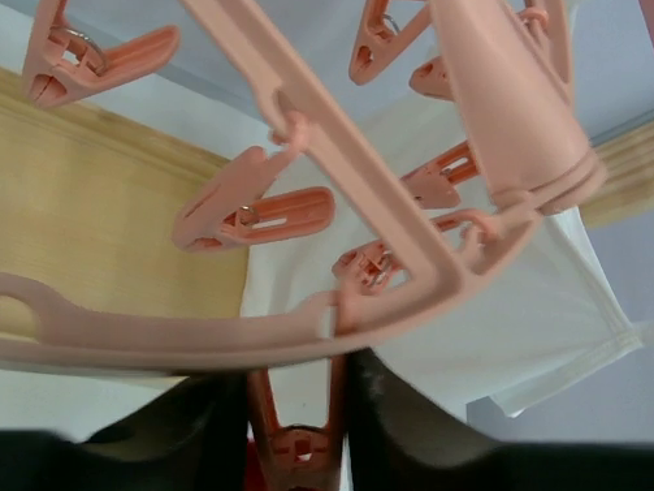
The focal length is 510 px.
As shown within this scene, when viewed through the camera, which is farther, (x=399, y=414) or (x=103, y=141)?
(x=103, y=141)

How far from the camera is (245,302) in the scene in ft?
1.758

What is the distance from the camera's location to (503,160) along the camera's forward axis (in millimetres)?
119

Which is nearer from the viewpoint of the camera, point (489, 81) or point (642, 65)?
point (489, 81)

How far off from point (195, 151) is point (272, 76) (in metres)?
0.451

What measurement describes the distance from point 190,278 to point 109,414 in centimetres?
15.1

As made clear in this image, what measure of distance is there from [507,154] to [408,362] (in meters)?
0.222

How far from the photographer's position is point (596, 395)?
617 millimetres

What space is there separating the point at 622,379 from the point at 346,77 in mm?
483

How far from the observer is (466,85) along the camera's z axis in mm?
113

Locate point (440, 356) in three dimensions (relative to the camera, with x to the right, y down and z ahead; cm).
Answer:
(6.7, 6.5, 30.1)

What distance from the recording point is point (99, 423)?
43.1cm

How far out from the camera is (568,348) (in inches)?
9.73

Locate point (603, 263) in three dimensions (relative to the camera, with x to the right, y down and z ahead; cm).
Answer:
(35.2, 2.3, 65.6)

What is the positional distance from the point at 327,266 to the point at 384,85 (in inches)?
11.31

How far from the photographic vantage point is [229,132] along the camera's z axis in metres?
0.613

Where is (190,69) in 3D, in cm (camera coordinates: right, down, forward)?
(-16.5, -21.1, 61.4)

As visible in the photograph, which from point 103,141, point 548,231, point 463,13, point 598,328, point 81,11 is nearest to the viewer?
point 463,13

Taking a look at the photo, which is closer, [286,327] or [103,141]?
[286,327]

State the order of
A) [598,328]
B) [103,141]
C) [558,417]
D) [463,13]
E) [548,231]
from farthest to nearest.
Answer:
[558,417]
[103,141]
[548,231]
[598,328]
[463,13]

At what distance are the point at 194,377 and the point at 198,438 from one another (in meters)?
0.031

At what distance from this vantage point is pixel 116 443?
6.6 centimetres

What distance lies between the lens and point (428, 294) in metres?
0.107
